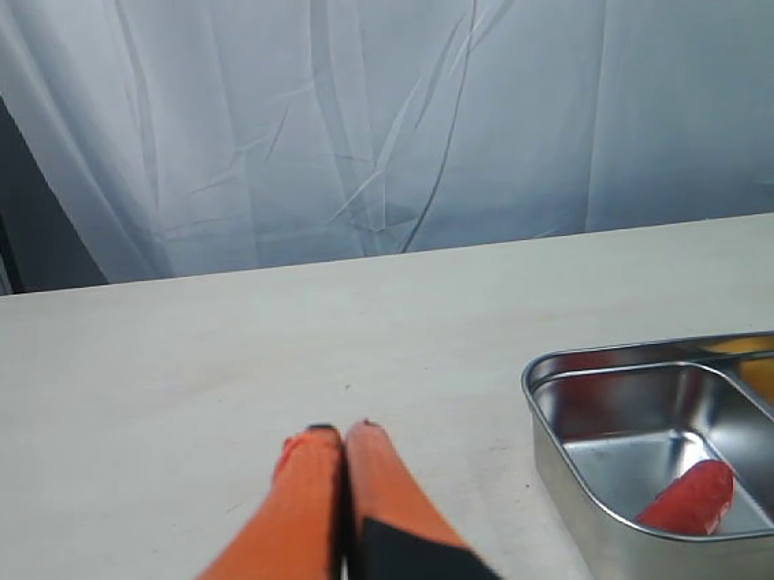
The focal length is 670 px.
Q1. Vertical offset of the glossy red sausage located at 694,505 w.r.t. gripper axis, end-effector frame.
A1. 148 mm down

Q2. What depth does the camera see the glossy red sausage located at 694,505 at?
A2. 345 mm

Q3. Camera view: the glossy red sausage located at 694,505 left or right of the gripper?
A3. Right

